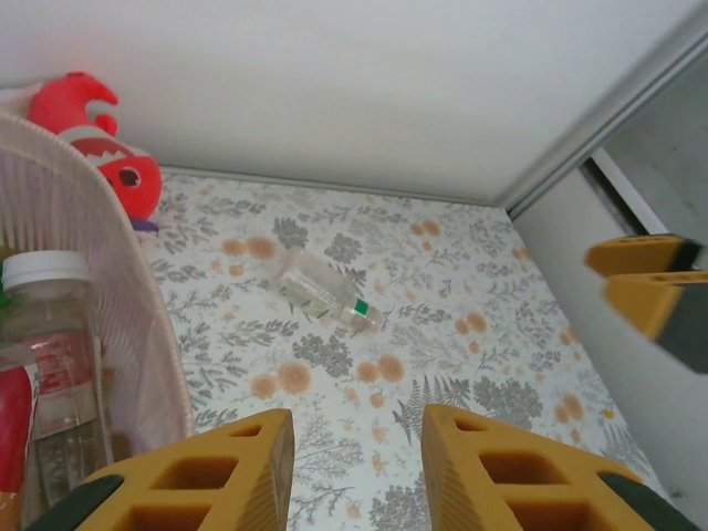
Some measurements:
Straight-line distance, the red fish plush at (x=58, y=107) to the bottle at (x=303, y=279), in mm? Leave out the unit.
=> 338
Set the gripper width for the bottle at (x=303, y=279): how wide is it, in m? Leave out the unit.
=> 0.066
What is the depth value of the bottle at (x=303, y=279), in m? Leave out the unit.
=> 0.554
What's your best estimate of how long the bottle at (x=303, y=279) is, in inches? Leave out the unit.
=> 6.3
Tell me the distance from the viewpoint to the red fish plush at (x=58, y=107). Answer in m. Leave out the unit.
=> 0.481
